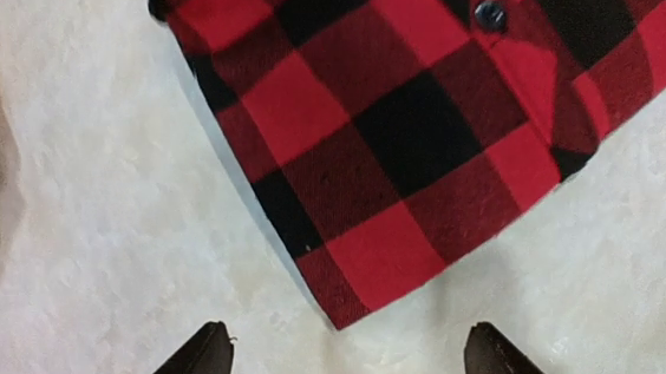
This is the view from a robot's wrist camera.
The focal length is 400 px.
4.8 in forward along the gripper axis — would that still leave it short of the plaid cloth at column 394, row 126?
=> No.
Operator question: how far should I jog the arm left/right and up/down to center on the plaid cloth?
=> 0.7 in to the right and 0.9 in up should do it.
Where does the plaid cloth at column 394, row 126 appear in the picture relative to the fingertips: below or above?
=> The plaid cloth at column 394, row 126 appears above the fingertips in the picture.
